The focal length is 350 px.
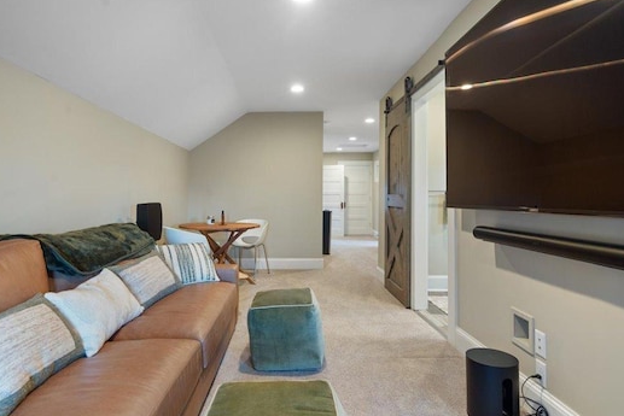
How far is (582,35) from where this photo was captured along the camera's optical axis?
1366 mm

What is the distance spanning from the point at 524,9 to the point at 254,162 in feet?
14.1

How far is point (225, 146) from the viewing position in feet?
17.9

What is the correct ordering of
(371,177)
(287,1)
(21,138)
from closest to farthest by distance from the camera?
(21,138)
(287,1)
(371,177)

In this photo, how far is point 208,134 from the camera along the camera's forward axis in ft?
17.2

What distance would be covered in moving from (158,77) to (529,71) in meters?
2.70

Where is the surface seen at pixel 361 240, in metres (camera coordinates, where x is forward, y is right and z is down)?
(9.48, 1.28, 0.84)

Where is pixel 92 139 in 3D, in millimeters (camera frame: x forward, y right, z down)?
(2649, -1769, -554)

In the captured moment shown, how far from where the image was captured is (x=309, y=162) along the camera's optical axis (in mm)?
5536

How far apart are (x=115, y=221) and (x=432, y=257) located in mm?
3619

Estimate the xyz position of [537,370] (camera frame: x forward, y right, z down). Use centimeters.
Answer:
(193, 114, 82)

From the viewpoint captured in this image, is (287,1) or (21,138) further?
(287,1)

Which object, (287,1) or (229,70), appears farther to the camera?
(229,70)

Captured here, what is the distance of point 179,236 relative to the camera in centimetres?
364

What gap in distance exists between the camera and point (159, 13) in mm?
2190

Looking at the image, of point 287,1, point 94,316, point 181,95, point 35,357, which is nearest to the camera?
point 35,357

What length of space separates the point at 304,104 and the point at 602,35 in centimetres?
408

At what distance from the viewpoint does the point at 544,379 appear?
6.16 ft

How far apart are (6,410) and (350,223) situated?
31.3ft

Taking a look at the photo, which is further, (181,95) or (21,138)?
(181,95)

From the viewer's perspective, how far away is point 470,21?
2454mm

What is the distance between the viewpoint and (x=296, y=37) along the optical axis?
292 cm

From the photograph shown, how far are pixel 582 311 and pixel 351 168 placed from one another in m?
8.71
